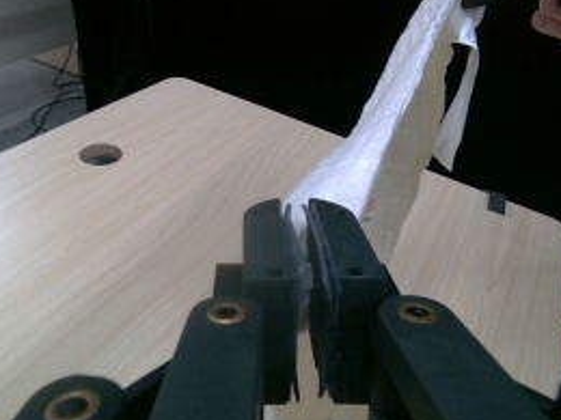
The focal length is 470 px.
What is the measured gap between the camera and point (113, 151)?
55.7 cm

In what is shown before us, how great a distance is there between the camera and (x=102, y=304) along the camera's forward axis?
14.89 inches

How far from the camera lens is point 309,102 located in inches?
53.82

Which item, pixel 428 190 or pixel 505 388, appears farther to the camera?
pixel 428 190

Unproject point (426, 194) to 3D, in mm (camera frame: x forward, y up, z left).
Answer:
(587, 19, -178)

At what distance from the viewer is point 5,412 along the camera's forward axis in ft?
0.98

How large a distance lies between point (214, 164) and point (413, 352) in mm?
519

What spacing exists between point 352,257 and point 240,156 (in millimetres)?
519

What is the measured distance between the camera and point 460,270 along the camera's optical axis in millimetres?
487

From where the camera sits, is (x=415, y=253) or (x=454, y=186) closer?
(x=415, y=253)

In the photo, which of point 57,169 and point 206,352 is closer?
point 206,352

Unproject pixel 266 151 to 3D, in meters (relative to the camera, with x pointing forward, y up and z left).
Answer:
(0.611, 0.076, 0.019)

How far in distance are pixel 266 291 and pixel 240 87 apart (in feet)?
4.60

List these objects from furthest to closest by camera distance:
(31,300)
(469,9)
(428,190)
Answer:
(428,190) → (31,300) → (469,9)

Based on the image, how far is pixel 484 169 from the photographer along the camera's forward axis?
4.196 feet

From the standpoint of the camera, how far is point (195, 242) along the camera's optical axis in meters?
0.46

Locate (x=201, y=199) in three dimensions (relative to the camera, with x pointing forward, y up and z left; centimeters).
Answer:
(51.1, 1.2, 8.7)

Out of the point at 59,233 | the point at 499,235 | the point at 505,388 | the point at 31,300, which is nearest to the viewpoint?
the point at 505,388

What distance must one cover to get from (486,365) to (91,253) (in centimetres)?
41.3

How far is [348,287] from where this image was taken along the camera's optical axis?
0.08 meters

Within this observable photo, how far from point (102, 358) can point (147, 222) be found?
159mm

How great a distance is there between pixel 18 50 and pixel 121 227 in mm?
1637

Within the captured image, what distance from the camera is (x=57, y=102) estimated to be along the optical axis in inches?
74.60
